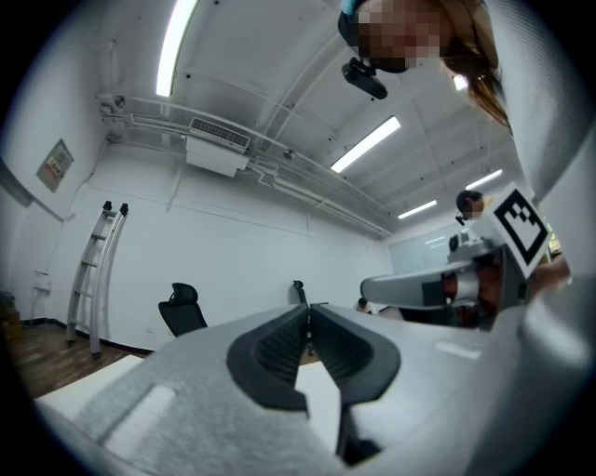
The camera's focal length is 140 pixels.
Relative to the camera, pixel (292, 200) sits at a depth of 3.01 meters.
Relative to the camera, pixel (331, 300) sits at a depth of 2.68 meters.
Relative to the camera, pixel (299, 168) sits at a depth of 2.52 meters.
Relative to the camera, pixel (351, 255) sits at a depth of 3.55 meters.
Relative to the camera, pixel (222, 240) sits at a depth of 1.90 meters.
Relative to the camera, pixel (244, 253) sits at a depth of 2.04 meters.
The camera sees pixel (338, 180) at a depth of 3.26 meters.
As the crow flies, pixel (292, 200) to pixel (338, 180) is 1.25 meters.
